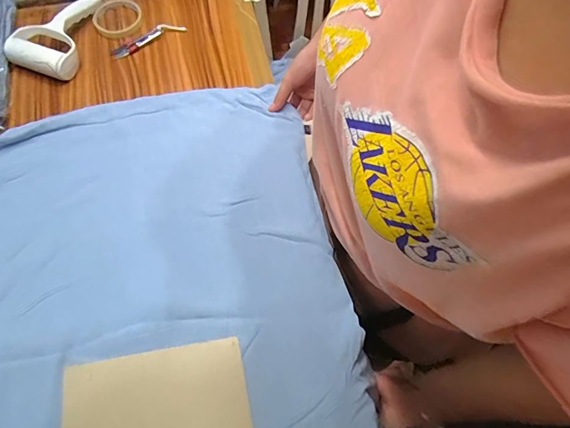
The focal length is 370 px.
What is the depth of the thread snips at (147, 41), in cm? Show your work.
Opposite edges: (112, 56), (183, 26)
Physical span ≈ 13.4 cm
Apparent span = sqrt((183 - 112)^2 + (56 - 26)^2) = 77 px
Depth = focal length * physical span / apparent span = 370 * 13.4 / 77 = 64.4 cm
